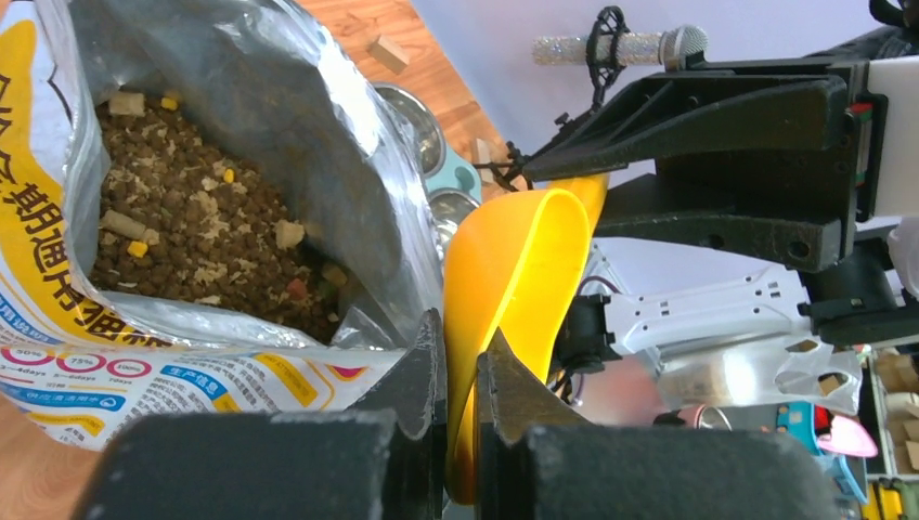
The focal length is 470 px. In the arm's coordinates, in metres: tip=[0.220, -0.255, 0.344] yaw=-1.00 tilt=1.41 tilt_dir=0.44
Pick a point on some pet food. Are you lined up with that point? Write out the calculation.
Pet food: pixel (195, 228)
Where the gripper would land, going straight down: (317, 384)
Gap right in the image: about -0.067 m
Gap up in the image: about 0.093 m
Image right, in the arm's axes = (cos(yaw), sin(yaw)) = (cos(-1.00), sin(-1.00)) = (0.540, -0.841)
Image up, in the arm's axes = (-sin(yaw), cos(yaw)) = (0.841, 0.540)
Move = gap right * image right + gap up * image up = -0.067 * (0.540, -0.841) + 0.093 * (0.841, 0.540) = (0.042, 0.107) m
New position = tip + move = (0.220, -0.255) + (0.042, 0.107) = (0.262, -0.148) m
Length of the move = sqrt(0.042^2 + 0.107^2) = 0.115 m
Lined up (within 0.02 m)? 0.115 >= 0.02, so no
